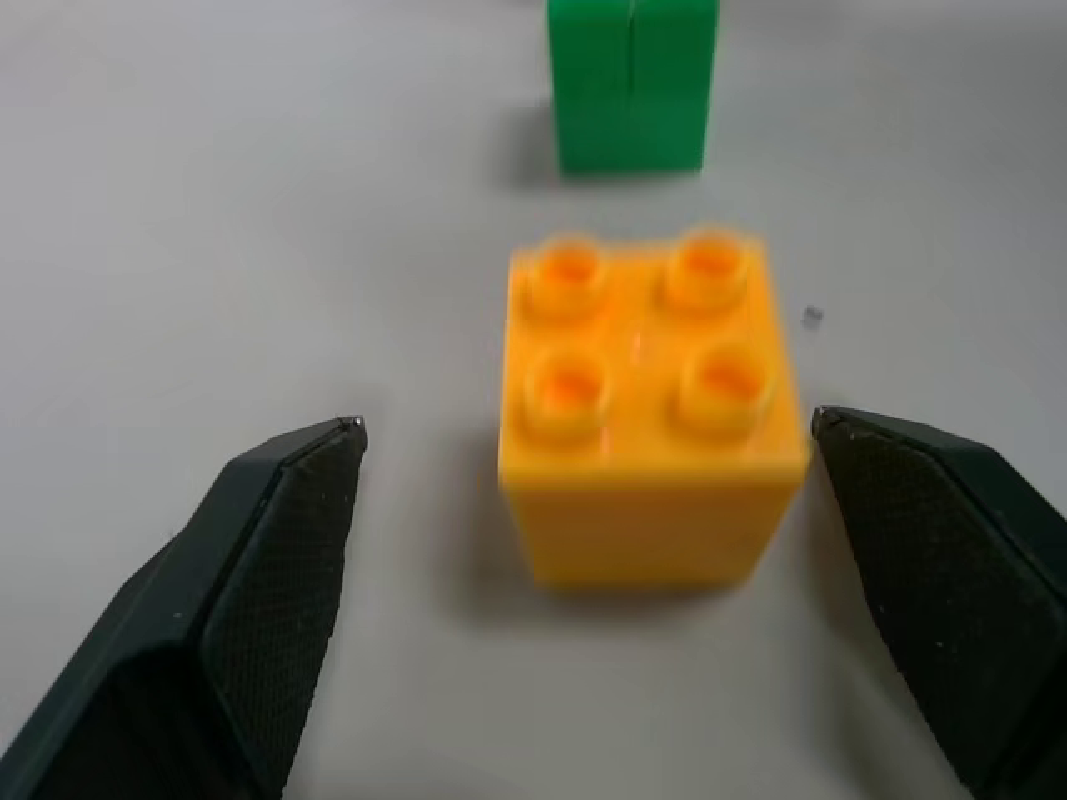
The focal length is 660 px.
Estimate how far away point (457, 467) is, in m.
0.105
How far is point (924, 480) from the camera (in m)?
0.073
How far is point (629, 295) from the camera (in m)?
0.083
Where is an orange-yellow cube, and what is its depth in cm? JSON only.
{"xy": [647, 415], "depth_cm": 7.3}
